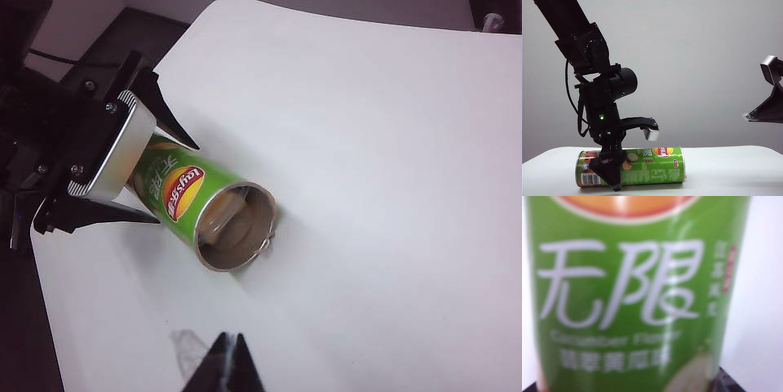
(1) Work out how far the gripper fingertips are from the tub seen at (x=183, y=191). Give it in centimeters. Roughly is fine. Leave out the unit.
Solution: 17
